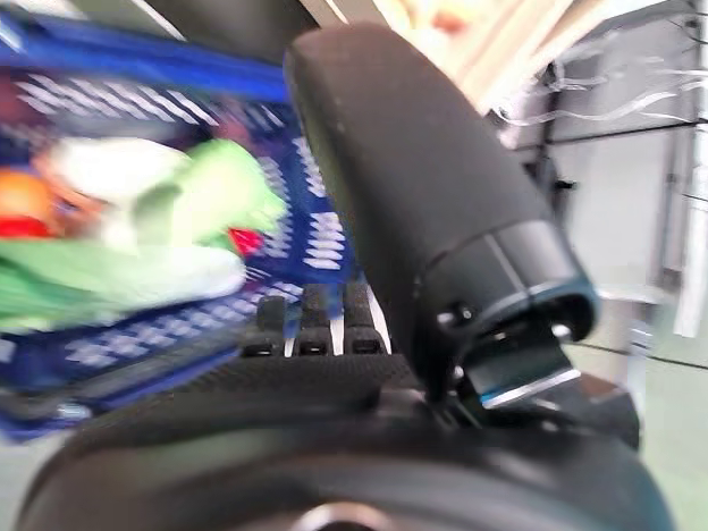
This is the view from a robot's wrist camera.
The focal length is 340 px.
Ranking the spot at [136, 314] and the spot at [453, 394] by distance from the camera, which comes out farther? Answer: The spot at [136, 314]
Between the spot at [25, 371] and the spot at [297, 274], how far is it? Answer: Approx. 34.2 centimeters
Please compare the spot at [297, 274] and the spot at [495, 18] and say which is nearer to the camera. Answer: The spot at [495, 18]
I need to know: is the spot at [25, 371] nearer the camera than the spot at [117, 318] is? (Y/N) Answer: Y
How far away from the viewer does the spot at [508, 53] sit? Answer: Approx. 37.1 centimeters
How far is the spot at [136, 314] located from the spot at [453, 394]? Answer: Approx. 45.2 centimeters
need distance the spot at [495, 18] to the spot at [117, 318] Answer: Approx. 55.4 centimeters
